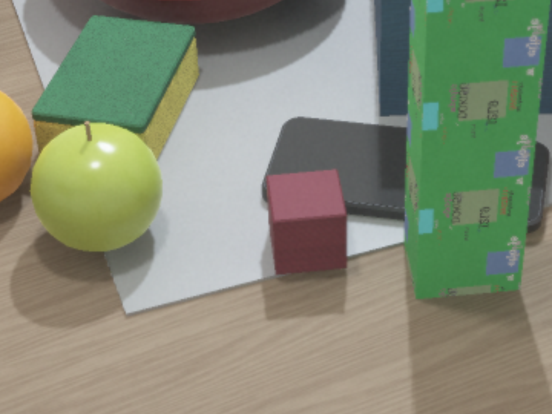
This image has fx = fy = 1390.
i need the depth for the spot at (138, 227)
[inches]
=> 26.5in
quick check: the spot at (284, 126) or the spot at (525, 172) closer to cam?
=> the spot at (525, 172)
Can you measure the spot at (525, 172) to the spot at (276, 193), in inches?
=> 4.8in
